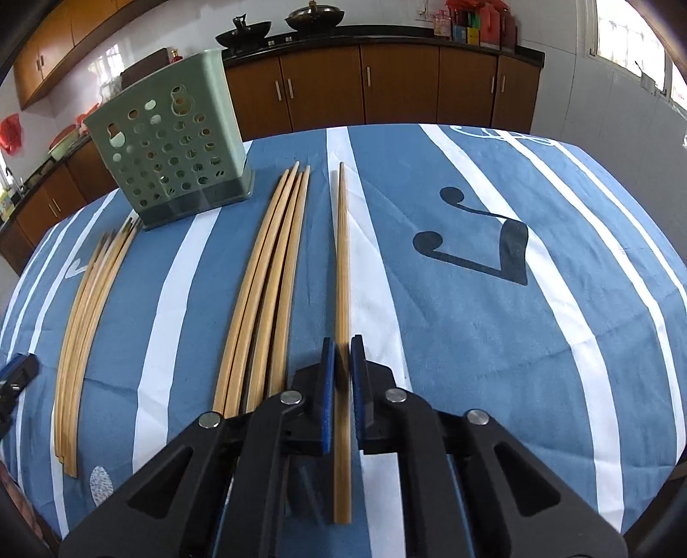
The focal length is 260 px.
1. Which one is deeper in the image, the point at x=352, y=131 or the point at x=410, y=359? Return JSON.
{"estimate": "point at x=352, y=131"}
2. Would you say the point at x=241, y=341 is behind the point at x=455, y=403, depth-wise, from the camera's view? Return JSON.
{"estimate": true}
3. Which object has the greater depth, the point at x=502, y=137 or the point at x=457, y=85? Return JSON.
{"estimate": "point at x=457, y=85"}
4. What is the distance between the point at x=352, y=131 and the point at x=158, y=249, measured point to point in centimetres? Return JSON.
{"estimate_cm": 26.9}
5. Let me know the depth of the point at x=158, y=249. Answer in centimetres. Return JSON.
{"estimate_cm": 19.9}
